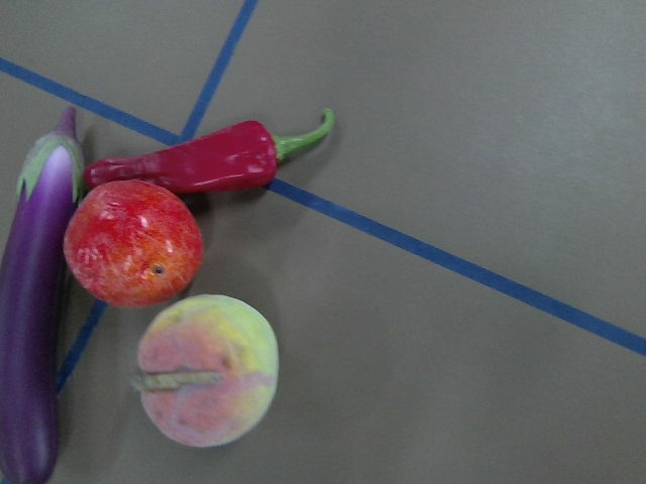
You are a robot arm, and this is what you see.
distance camera to the point at column 75, row 354: 0.322 meters
nearest pick (the point at column 537, row 462, the point at column 401, row 128): the point at column 537, row 462
Distance (the point at column 346, row 425, the point at column 75, row 354): 0.192 meters
distance to the point at column 36, row 103 minus distance to the point at column 419, row 236: 0.047 meters
the point at column 346, row 425 camera depth: 0.296 meters
straight-line distance the point at column 120, row 318 to the point at column 401, row 128: 0.235 meters
the point at column 120, row 318 camera range: 0.323 meters
distance from the point at column 537, row 462 to the point at column 419, row 236: 0.155 meters
